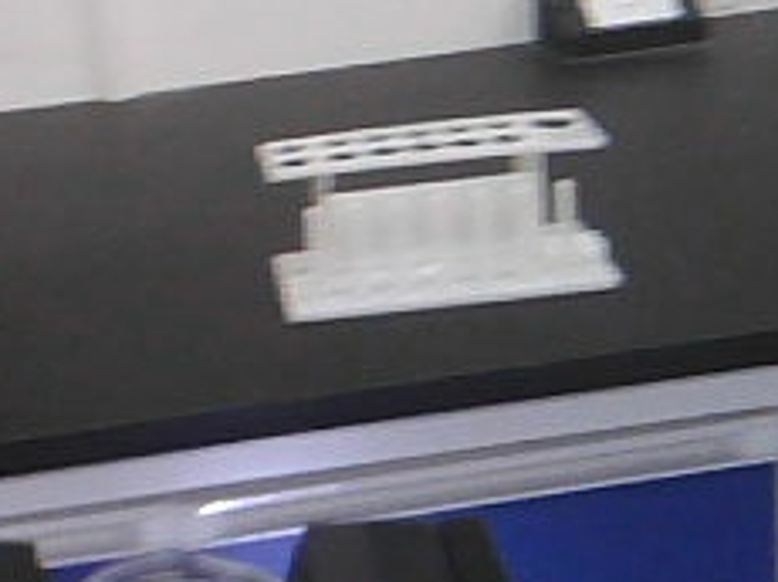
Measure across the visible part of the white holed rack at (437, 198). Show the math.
Real size ~ 12.1 cm
Opposite edges: (430, 124), (449, 303)
Size in pixels = sqrt((449 - 430)**2 + (303 - 124)**2) = 180 px
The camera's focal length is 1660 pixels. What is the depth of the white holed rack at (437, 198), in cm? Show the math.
Distance = focal length * real size / size in pixels = 1660 * 12.1 / 180 = 111.6 cm
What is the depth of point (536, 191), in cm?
111.9
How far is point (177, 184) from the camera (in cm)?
137.7
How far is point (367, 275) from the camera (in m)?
1.12
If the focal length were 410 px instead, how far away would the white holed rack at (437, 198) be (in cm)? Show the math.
Distance = focal length * real size / size in pixels = 410 * 12.1 / 180 = 27.6 cm
